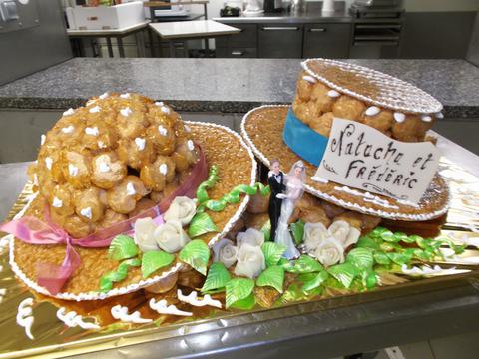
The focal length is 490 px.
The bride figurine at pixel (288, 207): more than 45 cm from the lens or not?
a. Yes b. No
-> a.
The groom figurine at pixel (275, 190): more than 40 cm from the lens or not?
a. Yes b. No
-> a.
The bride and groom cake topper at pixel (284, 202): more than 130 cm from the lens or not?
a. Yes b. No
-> b.
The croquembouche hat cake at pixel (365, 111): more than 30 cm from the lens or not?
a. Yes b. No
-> a.
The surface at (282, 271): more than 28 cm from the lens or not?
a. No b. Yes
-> b.
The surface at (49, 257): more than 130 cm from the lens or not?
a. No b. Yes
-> a.
